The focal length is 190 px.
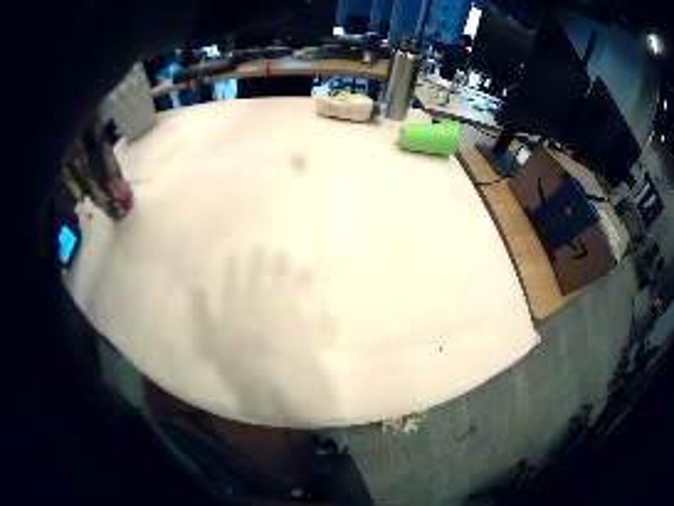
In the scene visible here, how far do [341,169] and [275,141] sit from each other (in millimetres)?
168

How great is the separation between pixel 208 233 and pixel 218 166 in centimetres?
15.5

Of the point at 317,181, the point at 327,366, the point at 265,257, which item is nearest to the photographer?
the point at 327,366

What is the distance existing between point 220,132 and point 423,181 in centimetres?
48.9

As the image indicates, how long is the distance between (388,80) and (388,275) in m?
0.484

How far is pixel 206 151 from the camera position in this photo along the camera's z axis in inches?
13.22

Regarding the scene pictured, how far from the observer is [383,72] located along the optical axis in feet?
1.484

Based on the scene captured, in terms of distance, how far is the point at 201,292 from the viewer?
8.78 inches

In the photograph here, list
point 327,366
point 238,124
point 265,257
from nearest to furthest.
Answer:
point 327,366 < point 265,257 < point 238,124

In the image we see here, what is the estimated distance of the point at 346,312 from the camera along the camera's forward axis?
0.226 meters

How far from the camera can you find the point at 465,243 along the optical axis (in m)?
0.269

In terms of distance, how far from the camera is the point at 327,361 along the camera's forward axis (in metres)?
0.203

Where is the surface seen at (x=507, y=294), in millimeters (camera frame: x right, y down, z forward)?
(261, 81, 232)

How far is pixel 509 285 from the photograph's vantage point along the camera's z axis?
23.9 centimetres

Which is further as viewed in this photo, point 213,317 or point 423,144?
point 423,144

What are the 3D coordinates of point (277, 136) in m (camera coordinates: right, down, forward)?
(-0.137, -0.249, 0.362)

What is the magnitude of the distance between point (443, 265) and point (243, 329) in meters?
0.273

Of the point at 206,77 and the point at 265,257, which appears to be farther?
the point at 206,77

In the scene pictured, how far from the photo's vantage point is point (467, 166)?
1.393 feet

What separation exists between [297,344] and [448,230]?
0.886ft

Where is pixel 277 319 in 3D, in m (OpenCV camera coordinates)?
(-0.069, 0.079, 0.219)

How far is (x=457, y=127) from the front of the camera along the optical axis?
11.75 inches

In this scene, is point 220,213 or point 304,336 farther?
point 220,213
